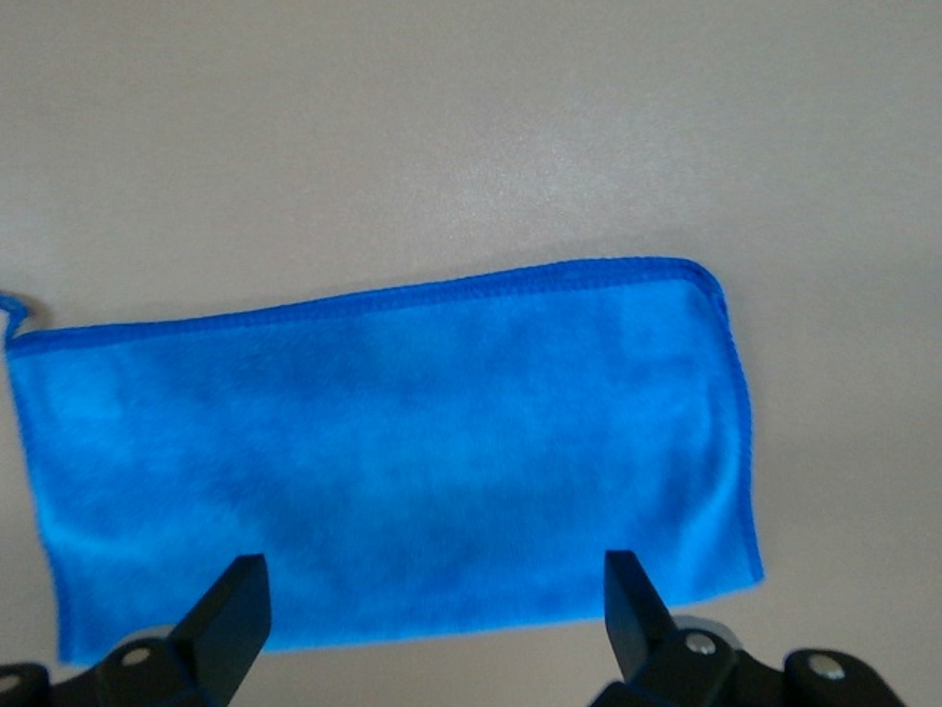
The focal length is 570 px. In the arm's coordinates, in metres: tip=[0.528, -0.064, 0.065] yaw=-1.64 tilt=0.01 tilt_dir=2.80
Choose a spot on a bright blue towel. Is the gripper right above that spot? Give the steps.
Bright blue towel: at (433, 452)
Going straight down, the gripper lands at: (447, 475)
Error right in the picture ≈ -0.006 m
Error up in the picture ≈ 0.010 m
Picture right, in the arm's axes = (cos(yaw), sin(yaw)) = (cos(-1.64), sin(-1.64)) = (-0.069, -0.998)
Picture up, in the arm's axes = (-sin(yaw), cos(yaw)) = (0.998, -0.069)
Move = error right × picture right + error up × picture up = -0.006 × (-0.069, -0.998) + 0.010 × (0.998, -0.069) = (0.010, 0.005) m
Target = tip + move = (0.528, -0.064) + (0.010, 0.005) = (0.538, -0.059) m
Distance to move = √(0.010² + 0.005²) = 0.011 m
Lined up (within 0.02 m)? 0.011 < 0.02, so yes
